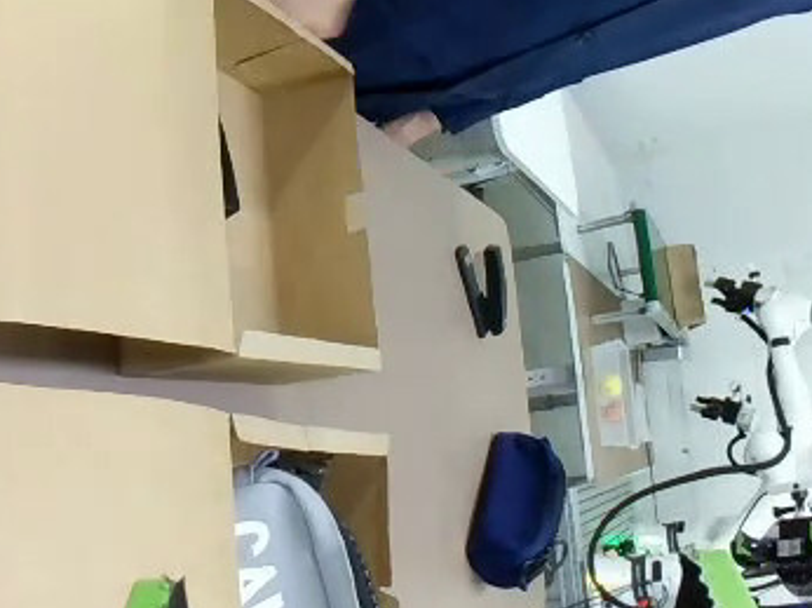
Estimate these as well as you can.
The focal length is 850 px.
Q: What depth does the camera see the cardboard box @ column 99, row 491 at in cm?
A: 32.1 centimetres.
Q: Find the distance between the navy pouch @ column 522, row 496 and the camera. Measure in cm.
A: 101.9 centimetres.
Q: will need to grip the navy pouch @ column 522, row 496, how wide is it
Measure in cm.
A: 10.5 centimetres.
